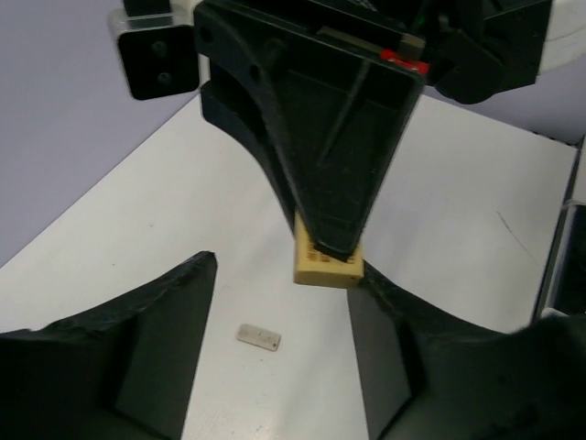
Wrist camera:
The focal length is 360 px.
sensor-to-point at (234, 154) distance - 65.7 centimetres.
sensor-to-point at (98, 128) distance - 59.0 centimetres.
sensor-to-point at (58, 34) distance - 47.8 centimetres.
